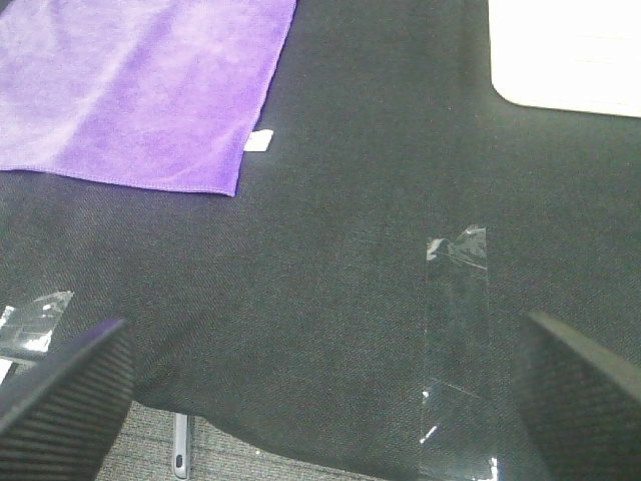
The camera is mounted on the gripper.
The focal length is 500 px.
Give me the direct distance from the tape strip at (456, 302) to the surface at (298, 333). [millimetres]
115 millimetres
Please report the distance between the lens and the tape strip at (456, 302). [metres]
0.360 metres
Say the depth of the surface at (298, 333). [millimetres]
348 millimetres
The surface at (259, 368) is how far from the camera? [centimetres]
33.6 centimetres
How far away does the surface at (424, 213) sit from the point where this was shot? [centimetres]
40.2 centimetres
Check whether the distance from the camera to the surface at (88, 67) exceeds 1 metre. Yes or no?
no
